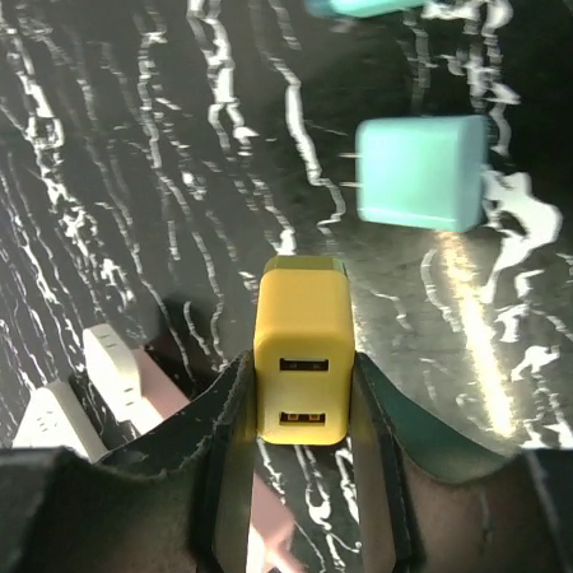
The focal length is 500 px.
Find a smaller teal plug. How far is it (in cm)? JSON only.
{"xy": [419, 164], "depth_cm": 18.5}
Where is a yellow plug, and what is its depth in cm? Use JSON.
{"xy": [306, 336], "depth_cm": 12.4}
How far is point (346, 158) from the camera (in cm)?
23.5
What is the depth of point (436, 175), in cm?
18.3
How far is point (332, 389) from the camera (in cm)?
13.1
